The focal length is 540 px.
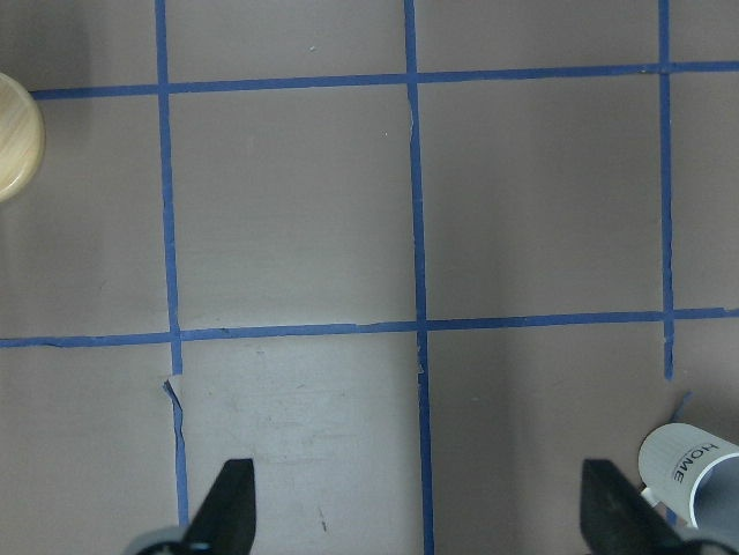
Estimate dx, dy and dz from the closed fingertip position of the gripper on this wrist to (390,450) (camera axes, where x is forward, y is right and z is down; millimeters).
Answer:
(363, 5, 109)

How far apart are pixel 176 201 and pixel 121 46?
15.6 cm

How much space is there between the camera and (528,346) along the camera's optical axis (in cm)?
52.0

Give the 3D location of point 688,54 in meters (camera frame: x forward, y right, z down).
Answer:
(0.512, 0.304, -0.216)

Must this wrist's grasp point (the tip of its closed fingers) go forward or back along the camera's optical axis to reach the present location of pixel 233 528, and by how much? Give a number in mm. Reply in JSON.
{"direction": "back", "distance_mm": 37}

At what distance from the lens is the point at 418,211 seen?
20.34 inches

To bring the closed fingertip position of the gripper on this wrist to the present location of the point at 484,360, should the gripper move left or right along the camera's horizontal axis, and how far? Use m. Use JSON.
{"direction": "right", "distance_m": 0.096}

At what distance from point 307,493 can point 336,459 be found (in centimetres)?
4.4

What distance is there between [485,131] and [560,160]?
77mm

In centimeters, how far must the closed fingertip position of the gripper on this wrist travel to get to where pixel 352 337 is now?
36.1

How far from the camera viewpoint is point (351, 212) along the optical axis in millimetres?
517

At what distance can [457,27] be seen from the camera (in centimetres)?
51.1

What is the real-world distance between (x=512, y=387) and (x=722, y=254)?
0.241 m

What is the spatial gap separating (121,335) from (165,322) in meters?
0.045

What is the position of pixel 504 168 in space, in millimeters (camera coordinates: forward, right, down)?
(515, 126, -107)

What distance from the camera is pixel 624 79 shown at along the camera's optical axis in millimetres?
513

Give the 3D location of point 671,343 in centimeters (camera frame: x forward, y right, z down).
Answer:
(52.0, 29.1, 6.2)

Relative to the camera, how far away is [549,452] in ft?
1.718

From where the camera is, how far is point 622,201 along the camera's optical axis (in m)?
0.516

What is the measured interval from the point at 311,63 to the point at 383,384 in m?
0.317

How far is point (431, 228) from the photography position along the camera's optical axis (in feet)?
1.696

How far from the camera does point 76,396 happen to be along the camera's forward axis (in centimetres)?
52.2
